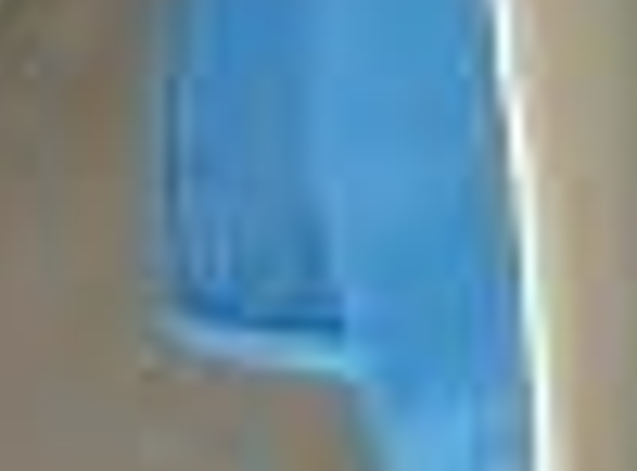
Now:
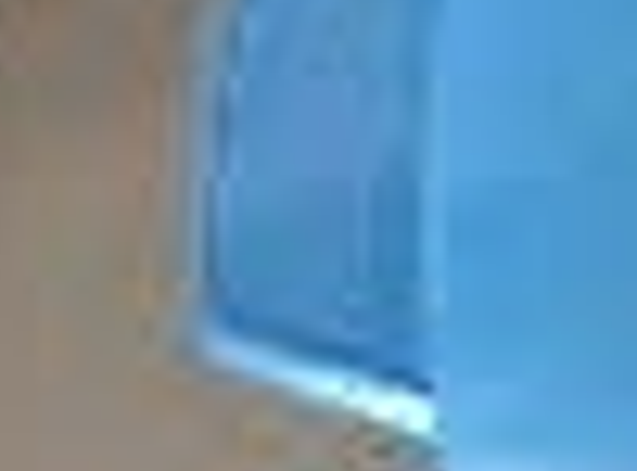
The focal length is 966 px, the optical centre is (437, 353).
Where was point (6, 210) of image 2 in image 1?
out of view
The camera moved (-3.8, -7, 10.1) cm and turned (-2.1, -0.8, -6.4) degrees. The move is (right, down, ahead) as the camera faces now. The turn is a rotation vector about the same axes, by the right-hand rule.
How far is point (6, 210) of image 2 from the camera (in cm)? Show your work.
Match in image 1: out of view, so can't triangulate
Estimated depth: about 202.1 cm
